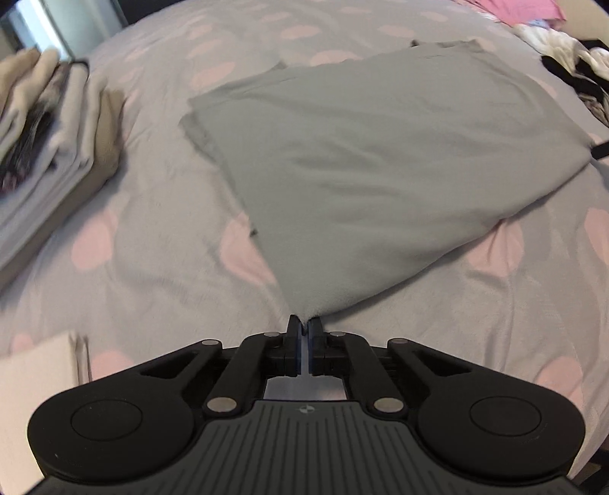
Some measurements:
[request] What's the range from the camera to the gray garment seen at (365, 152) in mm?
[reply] 207 millimeters
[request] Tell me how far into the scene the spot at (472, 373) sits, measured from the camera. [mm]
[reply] 65 millimeters
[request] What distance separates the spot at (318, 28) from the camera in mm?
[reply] 370 millimeters
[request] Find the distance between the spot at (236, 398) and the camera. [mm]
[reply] 63 millimeters
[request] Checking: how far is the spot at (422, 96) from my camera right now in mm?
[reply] 242 millimeters
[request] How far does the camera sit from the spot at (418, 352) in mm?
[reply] 88 millimeters
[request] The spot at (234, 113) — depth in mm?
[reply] 247 millimeters
